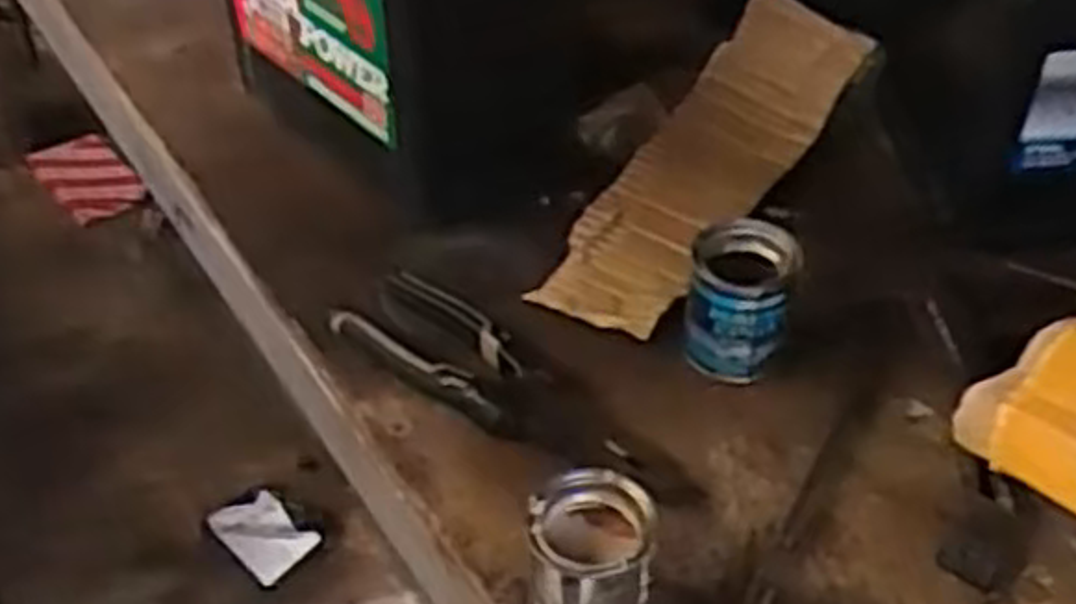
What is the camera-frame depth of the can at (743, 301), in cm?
63.5
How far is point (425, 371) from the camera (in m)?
0.639
